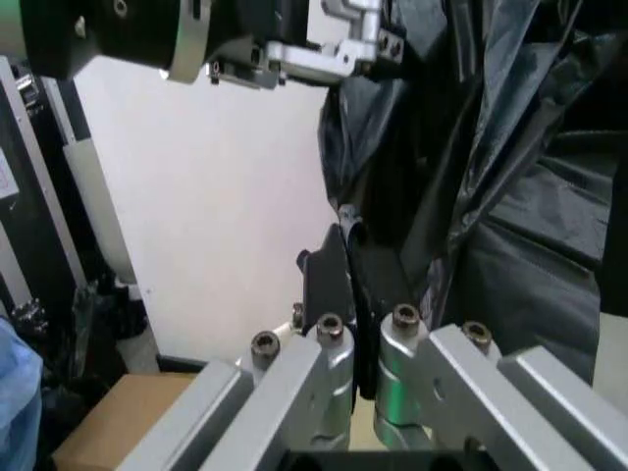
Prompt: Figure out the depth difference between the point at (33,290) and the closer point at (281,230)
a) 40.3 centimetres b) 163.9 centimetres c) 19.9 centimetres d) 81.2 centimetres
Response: a)

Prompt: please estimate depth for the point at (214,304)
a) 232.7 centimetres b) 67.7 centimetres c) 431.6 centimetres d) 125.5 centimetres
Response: b)

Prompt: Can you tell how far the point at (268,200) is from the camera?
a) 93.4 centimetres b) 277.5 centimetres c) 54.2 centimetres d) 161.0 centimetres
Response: c)

